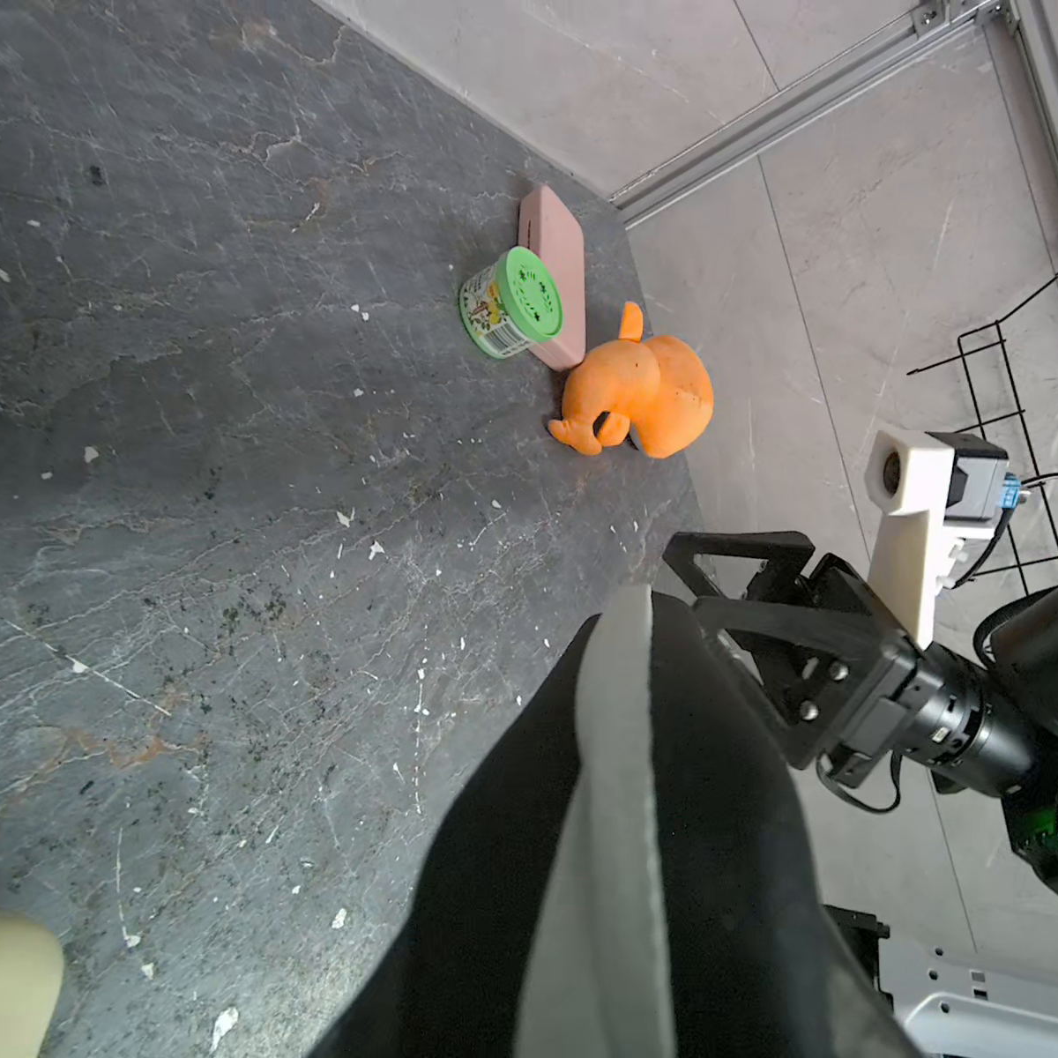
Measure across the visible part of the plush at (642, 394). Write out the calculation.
Actual size ≈ 14.7 cm
Edges: (595, 454), (683, 343)
Size in the image = sqrt((683 - 595)^2 + (454 - 343)^2) = 142 px
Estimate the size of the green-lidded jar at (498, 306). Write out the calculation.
Actual size ≈ 8.0 cm
Edges: (463, 322), (555, 283)
Size in the image = sqrt((555 - 463)^2 + (322 - 283)^2) = 100 px
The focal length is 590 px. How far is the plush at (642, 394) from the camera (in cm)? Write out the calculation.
Depth = focal length * actual size / size in the image = 590 * 14.7 / 142 = 61.1 cm
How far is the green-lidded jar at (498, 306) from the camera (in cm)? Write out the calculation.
Depth = focal length * actual size / size in the image = 590 * 8.0 / 100 = 47.2 cm
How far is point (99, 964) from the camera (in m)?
0.207
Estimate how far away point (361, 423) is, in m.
0.355
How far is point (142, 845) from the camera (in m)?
0.224
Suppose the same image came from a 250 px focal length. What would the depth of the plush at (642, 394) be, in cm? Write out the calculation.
Depth = focal length * actual size / size in the image = 250 * 14.7 / 142 = 25.9 cm
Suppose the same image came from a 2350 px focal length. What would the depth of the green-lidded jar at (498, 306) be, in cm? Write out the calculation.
Depth = focal length * actual size / size in the image = 2350 * 8.0 / 100 = 188.0 cm
